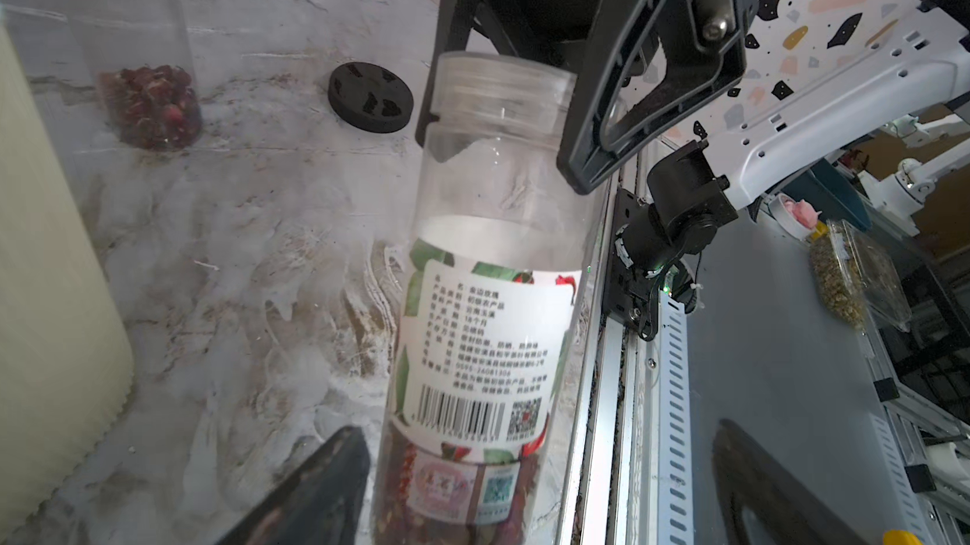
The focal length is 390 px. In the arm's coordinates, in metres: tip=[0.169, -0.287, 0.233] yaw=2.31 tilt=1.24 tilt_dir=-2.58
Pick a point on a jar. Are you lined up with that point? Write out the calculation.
Jar: at (502, 225)
Going straight down, the gripper lands at: (488, 475)
Error right in the image ≈ -0.017 m (measured parallel to the ground, though from here the point appears right of the landing spot)
Error up in the image ≈ 0.051 m
Image right, in the arm's axes = (cos(yaw), sin(yaw)) = (cos(2.31), sin(2.31)) = (-0.674, 0.739)
Image up, in the arm's axes = (-sin(yaw), cos(yaw)) = (-0.739, -0.674)
Move = error right × image right + error up × image up = -0.017 × (-0.674, 0.739) + 0.051 × (-0.739, -0.674) = (-0.026, -0.047) m
Target = tip + move = (0.169, -0.287) + (-0.026, -0.047) = (0.143, -0.334) m
Distance to move = √((-0.026)² + (-0.047)²) = 0.054 m
Lined up (within 0.02 m)? 0.054 ≥ 0.02, so no
